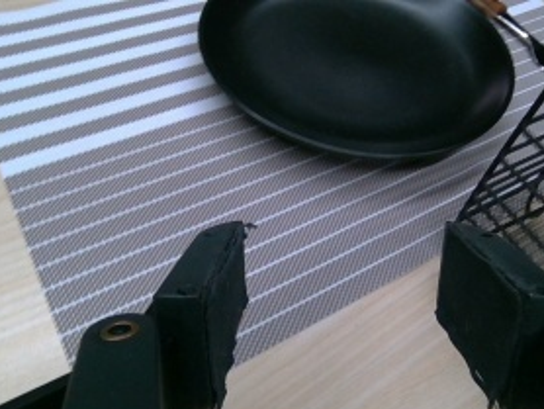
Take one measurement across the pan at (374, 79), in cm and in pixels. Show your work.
True size ~ 19.2 cm
Opposite edges: (214, 80), (513, 80)
Size in pixels = 513 - 214 = 299 px
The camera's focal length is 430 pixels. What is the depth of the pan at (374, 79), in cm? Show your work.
Depth = focal length * true size / size in pixels = 430 * 19.2 / 299 = 27.6 cm
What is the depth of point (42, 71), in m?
0.273
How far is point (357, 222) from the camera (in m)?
0.237
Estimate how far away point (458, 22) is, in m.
0.312
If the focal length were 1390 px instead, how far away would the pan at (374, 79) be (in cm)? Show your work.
Depth = focal length * true size / size in pixels = 1390 * 19.2 / 299 = 89.3 cm
